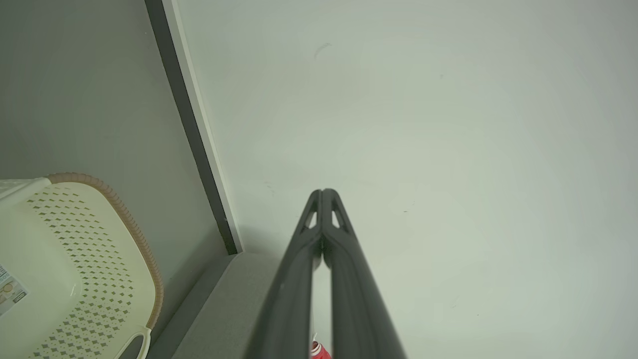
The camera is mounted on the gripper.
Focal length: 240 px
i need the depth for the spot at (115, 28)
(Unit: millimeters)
406 mm.

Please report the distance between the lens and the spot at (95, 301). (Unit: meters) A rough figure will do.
Approximately 0.38 m.

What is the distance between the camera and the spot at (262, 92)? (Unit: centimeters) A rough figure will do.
Approximately 51 cm.

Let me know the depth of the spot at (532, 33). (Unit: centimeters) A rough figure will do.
It's 36 cm away.

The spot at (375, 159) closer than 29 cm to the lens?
no

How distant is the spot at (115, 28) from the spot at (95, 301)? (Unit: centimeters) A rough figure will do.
47 cm or so.

